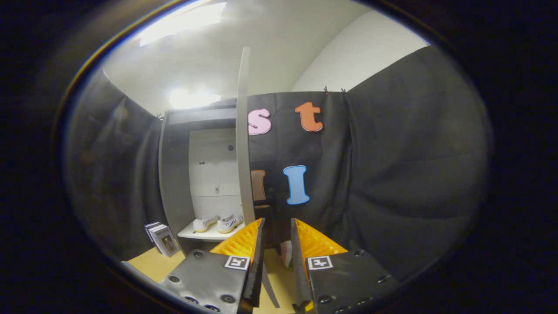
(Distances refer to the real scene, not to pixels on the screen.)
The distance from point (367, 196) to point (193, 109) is 114.5 centimeters.
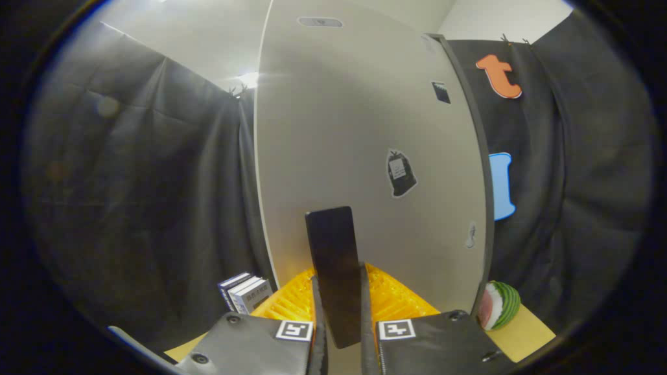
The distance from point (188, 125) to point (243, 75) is 68.2 centimeters.
